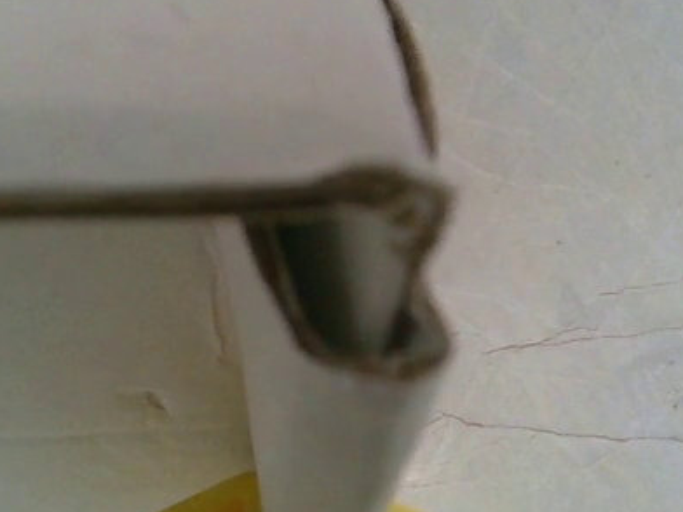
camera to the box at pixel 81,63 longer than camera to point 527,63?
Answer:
Nope
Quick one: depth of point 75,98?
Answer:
98 millimeters
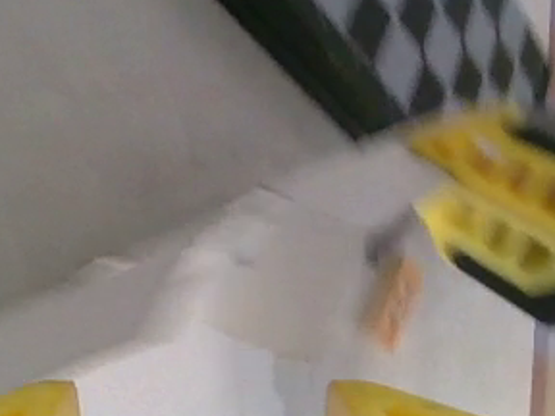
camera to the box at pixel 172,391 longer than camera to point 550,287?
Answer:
Yep
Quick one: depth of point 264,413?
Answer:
453 millimeters
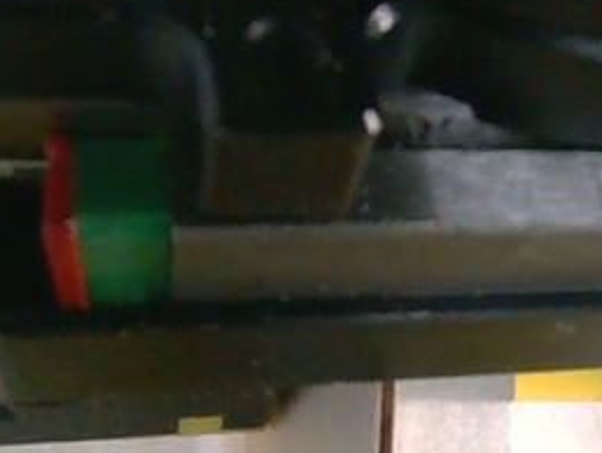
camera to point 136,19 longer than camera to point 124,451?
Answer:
Nope
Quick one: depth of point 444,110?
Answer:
49 millimeters
